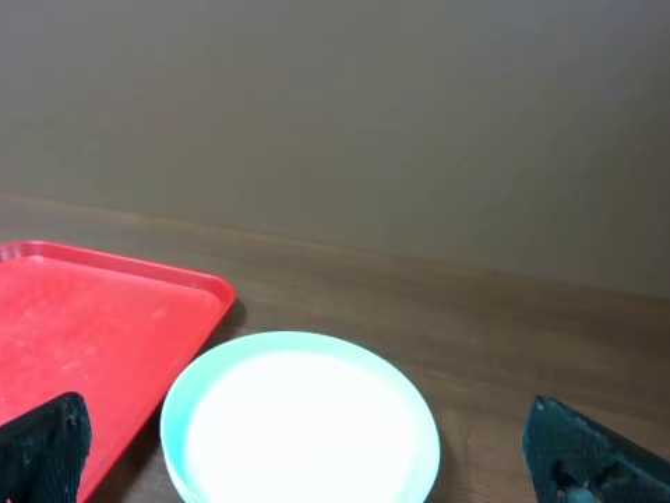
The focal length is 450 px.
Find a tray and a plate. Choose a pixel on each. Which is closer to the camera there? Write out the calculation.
Tray: pixel (46, 320), depth ≈ 41.9 cm
Plate: pixel (298, 424), depth ≈ 32.7 cm
Compare the depths: 32.7 < 41.9
Closer: plate
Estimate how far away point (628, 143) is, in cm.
50.8
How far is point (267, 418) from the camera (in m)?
0.327
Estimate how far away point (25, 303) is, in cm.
43.9
